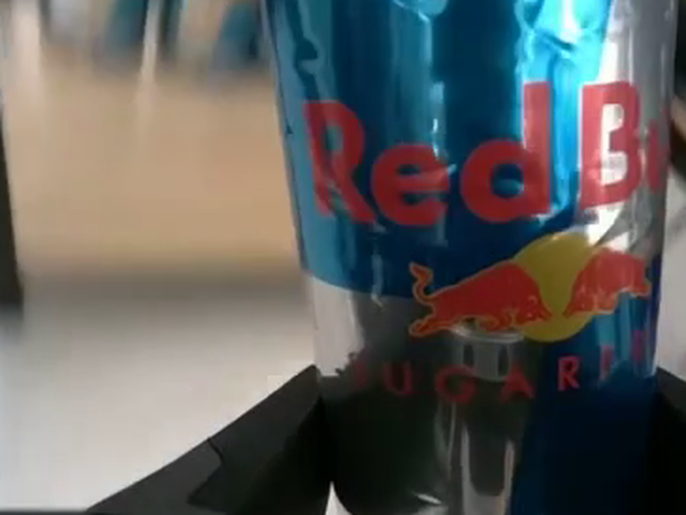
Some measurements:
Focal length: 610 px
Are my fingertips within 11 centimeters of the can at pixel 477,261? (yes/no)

yes

